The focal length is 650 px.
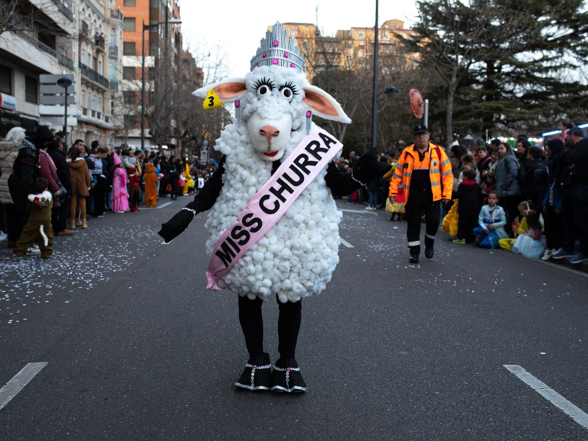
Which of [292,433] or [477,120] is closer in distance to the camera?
[292,433]

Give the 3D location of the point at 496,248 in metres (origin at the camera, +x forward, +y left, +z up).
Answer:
(11.68, -3.65, -0.51)

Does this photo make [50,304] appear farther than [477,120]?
No

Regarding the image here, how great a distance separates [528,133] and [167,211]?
25629 millimetres

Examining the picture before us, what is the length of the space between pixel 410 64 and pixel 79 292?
36708 mm

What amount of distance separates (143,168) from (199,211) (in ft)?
70.4

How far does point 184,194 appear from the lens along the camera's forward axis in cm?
3269

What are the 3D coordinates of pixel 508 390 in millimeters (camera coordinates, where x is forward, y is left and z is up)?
(4059, -1341, -1065)

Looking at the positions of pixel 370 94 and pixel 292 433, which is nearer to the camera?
pixel 292 433

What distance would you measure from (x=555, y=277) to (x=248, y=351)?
5702 millimetres

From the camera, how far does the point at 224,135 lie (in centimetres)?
394

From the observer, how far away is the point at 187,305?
6304 millimetres

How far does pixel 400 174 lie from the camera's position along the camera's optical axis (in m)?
9.25

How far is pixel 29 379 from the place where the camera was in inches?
163

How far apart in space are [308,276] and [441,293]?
145 inches

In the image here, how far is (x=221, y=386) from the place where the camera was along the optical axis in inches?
158

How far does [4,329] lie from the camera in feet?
17.7

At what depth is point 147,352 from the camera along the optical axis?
475cm

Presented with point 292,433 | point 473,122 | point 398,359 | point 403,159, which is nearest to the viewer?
point 292,433

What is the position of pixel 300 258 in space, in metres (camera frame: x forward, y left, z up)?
(3.78, -0.04, -0.22)

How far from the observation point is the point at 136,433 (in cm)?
333

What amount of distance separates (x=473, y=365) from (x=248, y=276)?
186 centimetres

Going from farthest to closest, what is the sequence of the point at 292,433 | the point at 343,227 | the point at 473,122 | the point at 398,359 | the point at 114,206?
the point at 473,122
the point at 114,206
the point at 343,227
the point at 398,359
the point at 292,433
